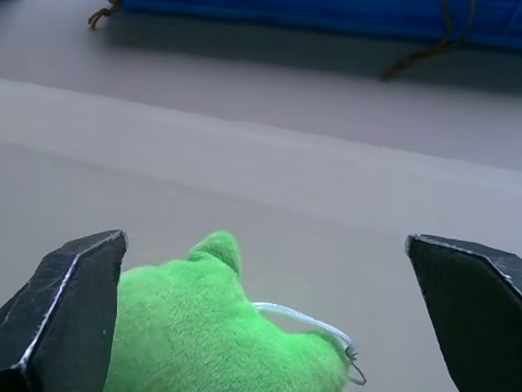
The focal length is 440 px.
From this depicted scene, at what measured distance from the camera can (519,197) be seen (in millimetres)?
239

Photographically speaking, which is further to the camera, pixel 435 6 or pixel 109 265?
pixel 435 6

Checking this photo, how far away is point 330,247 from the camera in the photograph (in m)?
0.21

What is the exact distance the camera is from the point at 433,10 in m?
0.29

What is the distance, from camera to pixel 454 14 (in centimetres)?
29.5

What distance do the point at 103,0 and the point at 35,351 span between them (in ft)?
1.23

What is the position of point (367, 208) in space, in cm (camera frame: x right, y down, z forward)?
(5.5, 0.6, 23.3)

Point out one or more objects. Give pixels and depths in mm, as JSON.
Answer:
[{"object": "green toy", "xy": [206, 365], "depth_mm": 132}]

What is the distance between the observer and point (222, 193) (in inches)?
9.36

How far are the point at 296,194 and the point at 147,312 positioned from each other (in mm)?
120

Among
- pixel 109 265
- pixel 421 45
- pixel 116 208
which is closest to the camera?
pixel 109 265

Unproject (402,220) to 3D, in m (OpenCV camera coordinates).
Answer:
(0.071, 0.013, 0.228)

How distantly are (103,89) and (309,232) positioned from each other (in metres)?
0.17

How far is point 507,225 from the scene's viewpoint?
0.23 m

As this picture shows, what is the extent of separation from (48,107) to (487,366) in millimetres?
287

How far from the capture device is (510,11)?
286 millimetres

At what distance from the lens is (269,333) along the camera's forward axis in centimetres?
15.0

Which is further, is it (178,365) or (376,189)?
(376,189)
